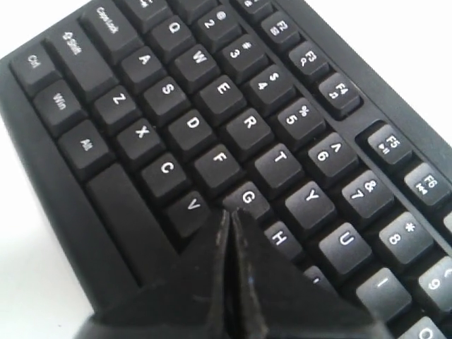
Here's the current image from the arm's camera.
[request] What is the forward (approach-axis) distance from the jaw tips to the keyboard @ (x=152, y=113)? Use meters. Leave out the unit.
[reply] 0.043
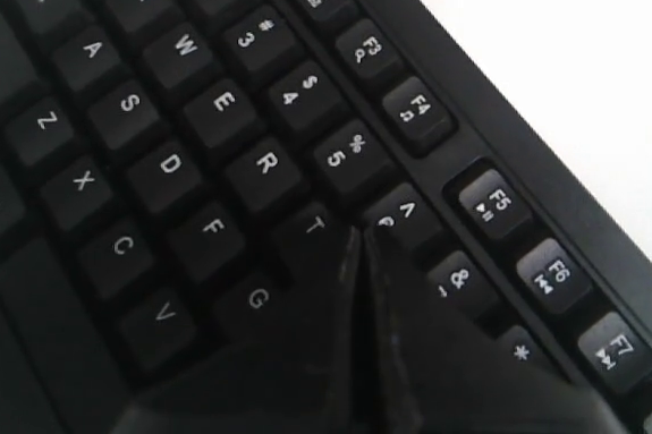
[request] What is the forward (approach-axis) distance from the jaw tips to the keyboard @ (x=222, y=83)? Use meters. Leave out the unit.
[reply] 0.034
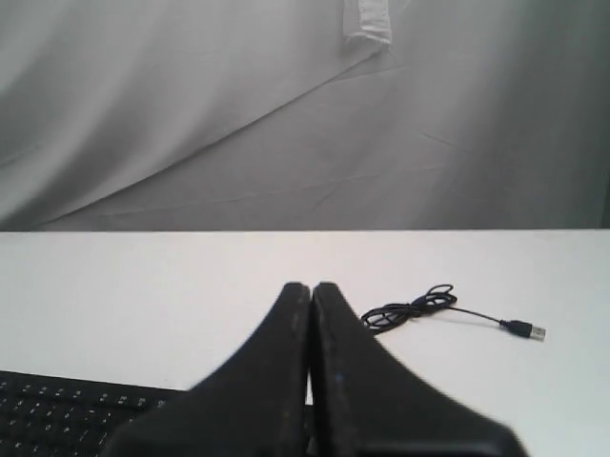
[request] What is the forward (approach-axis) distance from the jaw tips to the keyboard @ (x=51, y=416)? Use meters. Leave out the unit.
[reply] 0.223
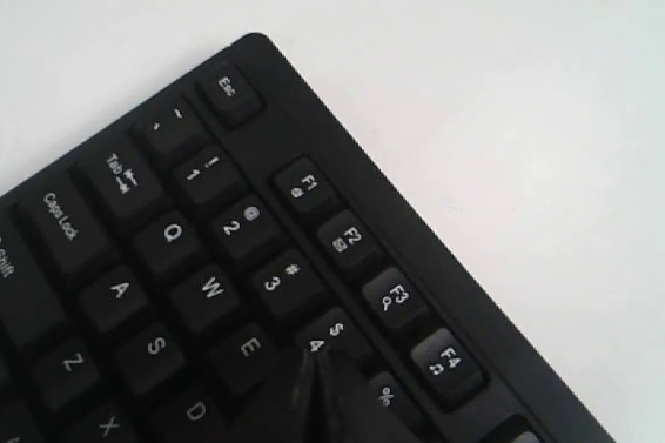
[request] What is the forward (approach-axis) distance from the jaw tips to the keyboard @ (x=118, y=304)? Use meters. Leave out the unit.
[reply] 0.035
